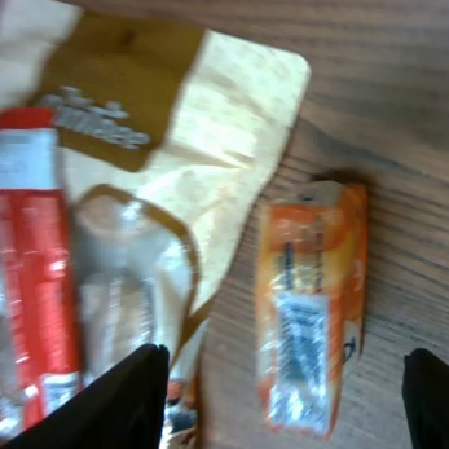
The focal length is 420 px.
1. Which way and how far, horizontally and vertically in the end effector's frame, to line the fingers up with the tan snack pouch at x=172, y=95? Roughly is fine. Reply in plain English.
Aligning the claw with the tan snack pouch at x=172, y=95 in gripper coordinates takes 2 in to the left and 2 in up.
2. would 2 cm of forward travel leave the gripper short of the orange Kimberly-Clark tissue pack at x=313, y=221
yes
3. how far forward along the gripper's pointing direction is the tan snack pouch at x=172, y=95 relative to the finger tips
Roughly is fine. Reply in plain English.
In the pointing direction, the distance still to close between the jaws and the tan snack pouch at x=172, y=95 is 4 in.
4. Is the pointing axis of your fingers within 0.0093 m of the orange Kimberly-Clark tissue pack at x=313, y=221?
no
